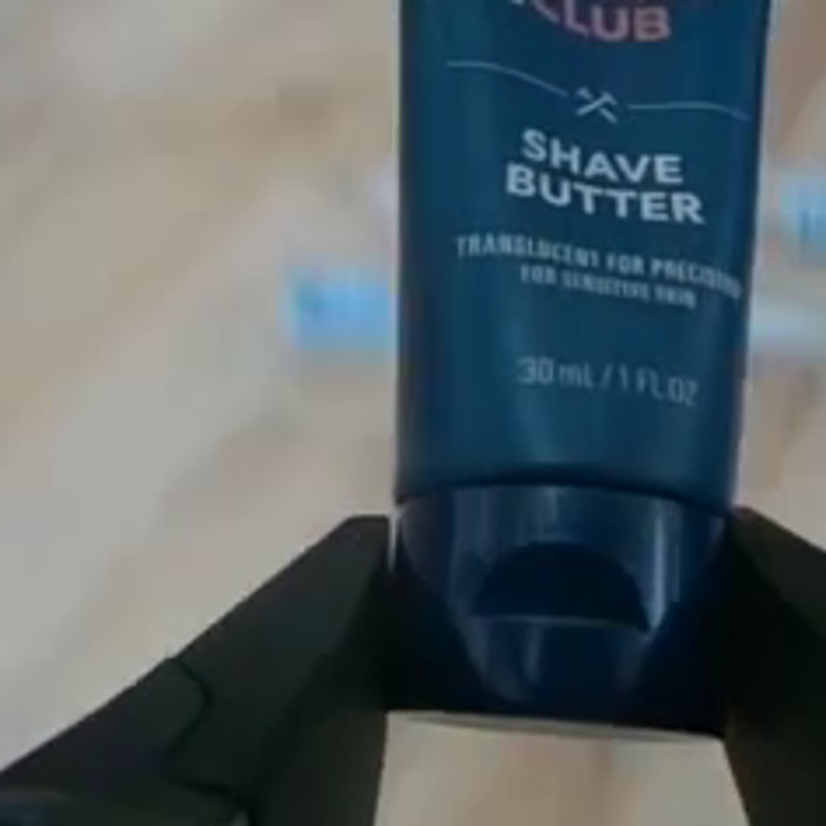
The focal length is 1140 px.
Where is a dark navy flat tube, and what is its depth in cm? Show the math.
Position in the image: (575, 124)
Endpoints: (401, 233), (749, 259)
Apparent size = √((749 − 401)² + (259 − 233)²) = 349 px
Real size ≈ 3.1 cm
Distance from the camera = focal length × real size / apparent size = 1140 × 3.1 / 349 = 10.1 cm
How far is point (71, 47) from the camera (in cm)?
39.0
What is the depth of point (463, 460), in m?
0.094
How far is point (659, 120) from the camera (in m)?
0.097
